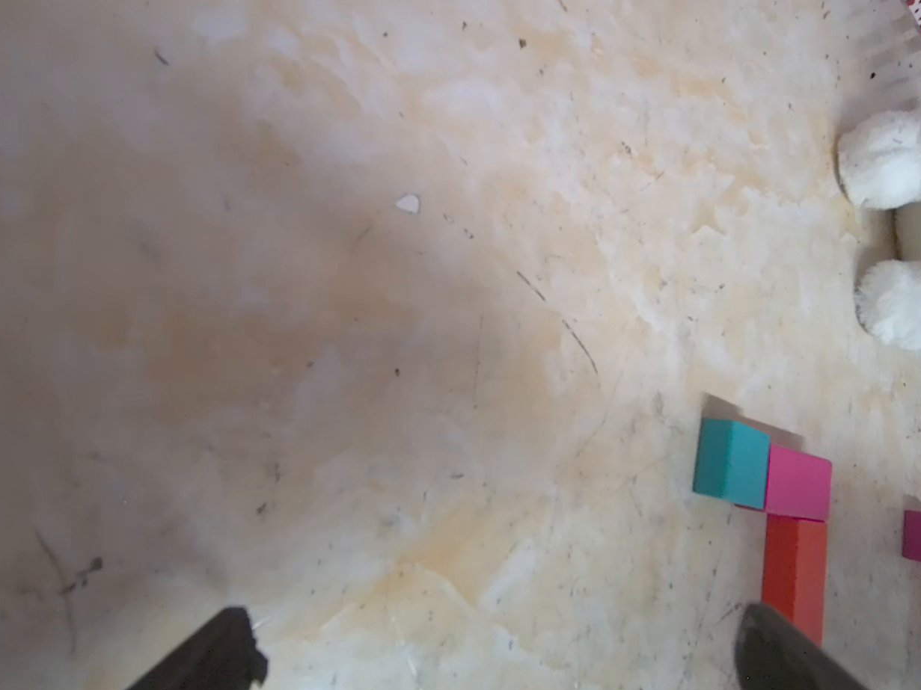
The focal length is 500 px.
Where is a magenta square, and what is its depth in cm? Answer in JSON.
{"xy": [800, 475], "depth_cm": 23.2}
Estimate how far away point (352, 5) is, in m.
0.135
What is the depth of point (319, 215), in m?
0.128
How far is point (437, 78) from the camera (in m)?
0.149
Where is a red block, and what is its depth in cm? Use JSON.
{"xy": [795, 544], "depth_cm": 22.9}
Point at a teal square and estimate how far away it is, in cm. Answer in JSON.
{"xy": [731, 466], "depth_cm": 20.1}
